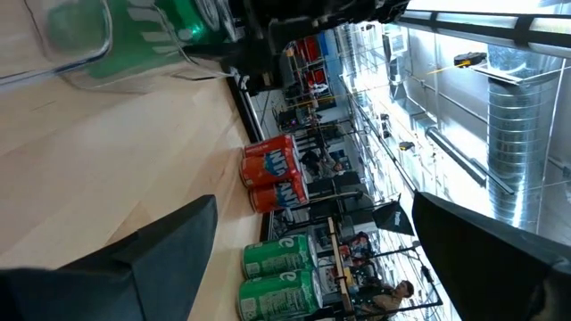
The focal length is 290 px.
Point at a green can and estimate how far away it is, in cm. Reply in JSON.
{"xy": [286, 254], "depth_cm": 49.9}
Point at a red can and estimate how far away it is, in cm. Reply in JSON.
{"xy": [270, 168], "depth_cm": 67.2}
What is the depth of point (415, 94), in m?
5.019
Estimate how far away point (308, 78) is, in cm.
460.7
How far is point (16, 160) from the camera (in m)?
0.189
